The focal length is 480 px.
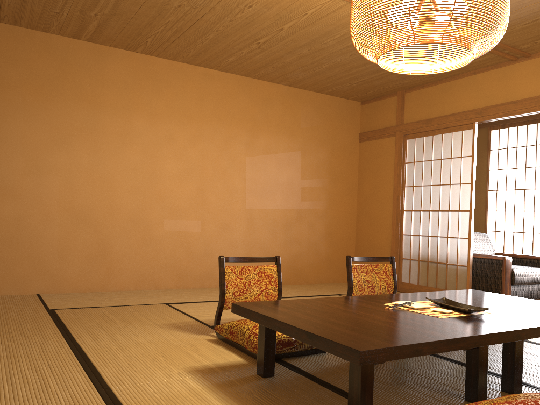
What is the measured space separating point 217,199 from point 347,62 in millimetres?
2074

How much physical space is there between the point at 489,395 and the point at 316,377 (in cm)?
84

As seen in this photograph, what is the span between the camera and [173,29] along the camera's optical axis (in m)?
4.39

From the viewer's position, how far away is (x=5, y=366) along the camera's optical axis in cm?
240

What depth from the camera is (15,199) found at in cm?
444

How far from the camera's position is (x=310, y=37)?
4423 mm

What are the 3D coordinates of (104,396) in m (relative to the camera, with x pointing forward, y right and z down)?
(2.05, -0.72, 0.84)

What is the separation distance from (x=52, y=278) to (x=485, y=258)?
14.9ft

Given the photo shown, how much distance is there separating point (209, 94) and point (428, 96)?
256cm

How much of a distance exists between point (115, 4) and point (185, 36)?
78cm

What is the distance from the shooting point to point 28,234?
14.7 ft

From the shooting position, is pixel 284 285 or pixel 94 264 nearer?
pixel 94 264

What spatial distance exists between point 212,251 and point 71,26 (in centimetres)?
269

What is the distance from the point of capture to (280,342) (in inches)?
106

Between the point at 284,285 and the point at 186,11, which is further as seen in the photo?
the point at 284,285

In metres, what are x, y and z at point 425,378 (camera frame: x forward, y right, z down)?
(2.50, 0.82, 0.93)

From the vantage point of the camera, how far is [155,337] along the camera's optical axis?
310 cm

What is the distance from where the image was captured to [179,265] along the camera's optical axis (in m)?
5.26

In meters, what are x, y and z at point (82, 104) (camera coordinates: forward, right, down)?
(4.76, -1.87, -0.97)

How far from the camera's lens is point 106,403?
6.48 feet

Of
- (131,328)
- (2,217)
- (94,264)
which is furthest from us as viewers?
(94,264)

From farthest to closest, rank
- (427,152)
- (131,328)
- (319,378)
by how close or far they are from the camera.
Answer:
(427,152), (131,328), (319,378)

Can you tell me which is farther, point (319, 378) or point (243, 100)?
point (243, 100)
